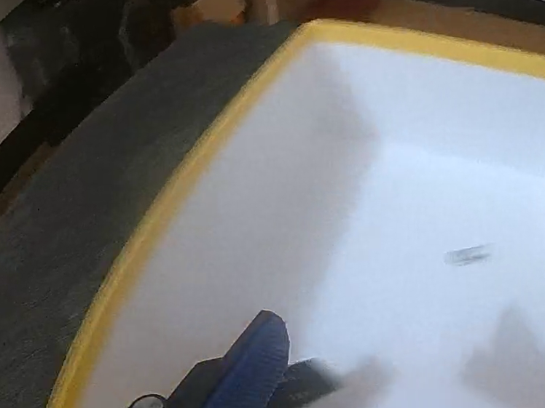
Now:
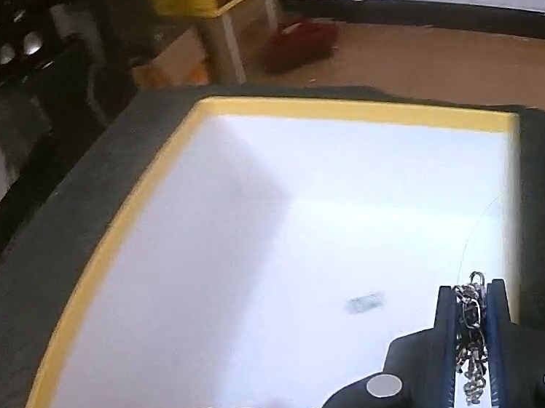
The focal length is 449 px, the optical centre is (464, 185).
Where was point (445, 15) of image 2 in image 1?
[485, 0]
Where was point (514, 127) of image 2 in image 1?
out of view
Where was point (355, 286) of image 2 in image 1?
[455, 239]
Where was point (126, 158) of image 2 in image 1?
[180, 86]
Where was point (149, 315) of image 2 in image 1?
[224, 249]
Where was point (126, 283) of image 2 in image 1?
[210, 206]
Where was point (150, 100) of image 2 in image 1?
[207, 32]
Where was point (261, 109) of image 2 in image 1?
[377, 40]
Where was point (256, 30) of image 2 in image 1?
out of view
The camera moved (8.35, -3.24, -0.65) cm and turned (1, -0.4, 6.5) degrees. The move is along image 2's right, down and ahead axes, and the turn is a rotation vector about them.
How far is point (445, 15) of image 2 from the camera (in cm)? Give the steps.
In image 1: (485, 0)
Lens distortion: too large to triangulate
Depth by eye ≈ 157.7 cm
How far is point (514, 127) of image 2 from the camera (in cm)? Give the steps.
In image 1: out of view, so can't triangulate
Depth by eye ≈ 29.3 cm
